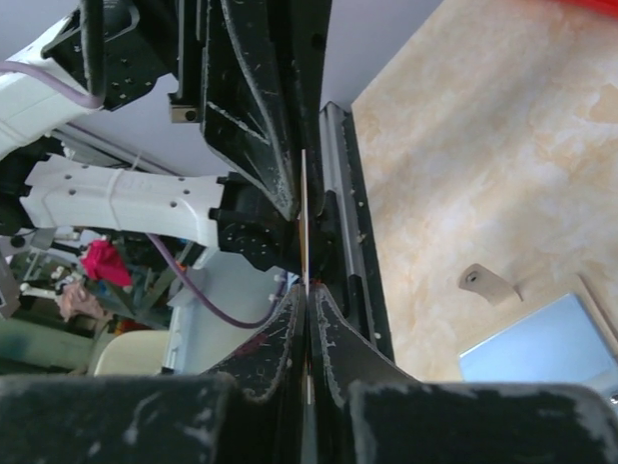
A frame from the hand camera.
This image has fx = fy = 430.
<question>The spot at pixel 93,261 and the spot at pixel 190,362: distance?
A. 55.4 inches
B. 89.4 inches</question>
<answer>B. 89.4 inches</answer>
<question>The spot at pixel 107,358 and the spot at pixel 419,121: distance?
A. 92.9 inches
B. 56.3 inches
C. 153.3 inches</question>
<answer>B. 56.3 inches</answer>
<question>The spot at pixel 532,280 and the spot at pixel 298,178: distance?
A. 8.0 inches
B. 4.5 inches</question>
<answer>A. 8.0 inches</answer>
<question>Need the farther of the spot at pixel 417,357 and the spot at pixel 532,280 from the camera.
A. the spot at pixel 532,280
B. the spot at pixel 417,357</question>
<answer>B. the spot at pixel 417,357</answer>
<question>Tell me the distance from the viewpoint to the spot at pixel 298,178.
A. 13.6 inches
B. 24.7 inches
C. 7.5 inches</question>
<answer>C. 7.5 inches</answer>
